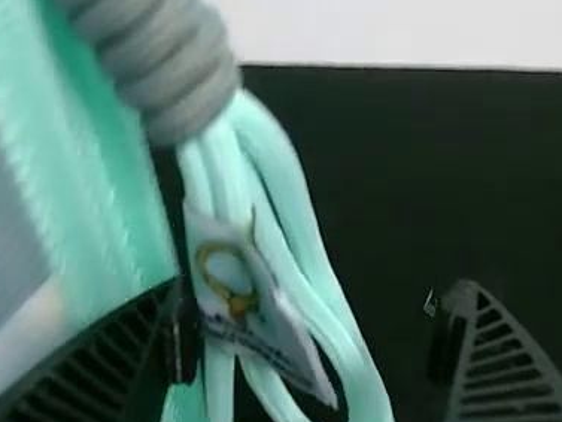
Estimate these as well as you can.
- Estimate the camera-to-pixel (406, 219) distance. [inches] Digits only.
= 11.5
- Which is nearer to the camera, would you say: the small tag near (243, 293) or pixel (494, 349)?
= pixel (494, 349)
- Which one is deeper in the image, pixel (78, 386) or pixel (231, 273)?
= pixel (231, 273)
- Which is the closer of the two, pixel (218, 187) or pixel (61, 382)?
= pixel (61, 382)
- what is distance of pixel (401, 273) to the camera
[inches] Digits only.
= 10.6
